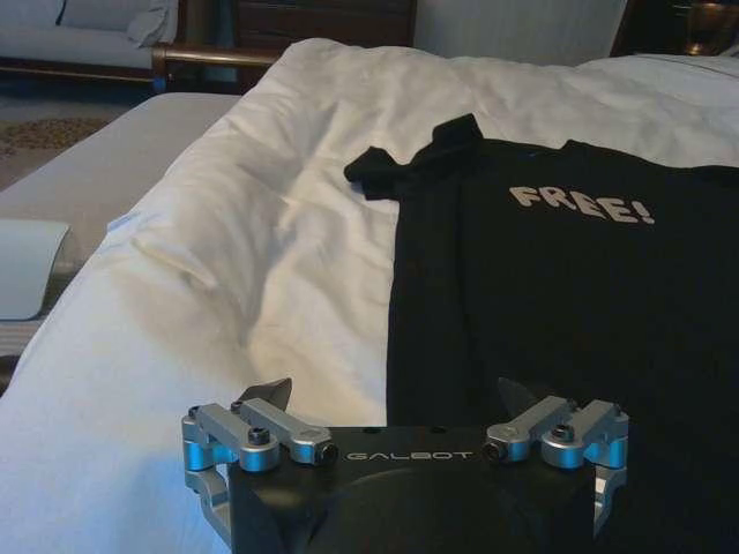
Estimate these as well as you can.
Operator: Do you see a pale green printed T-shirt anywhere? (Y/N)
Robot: N.
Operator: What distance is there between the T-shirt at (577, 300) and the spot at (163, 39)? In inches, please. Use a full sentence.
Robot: The direct distance between the T-shirt at (577, 300) and the spot at (163, 39) works out to 121 inches.
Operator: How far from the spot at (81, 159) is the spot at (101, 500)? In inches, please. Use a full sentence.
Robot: Between the spot at (101, 500) and the spot at (81, 159), the distance is 41 inches.
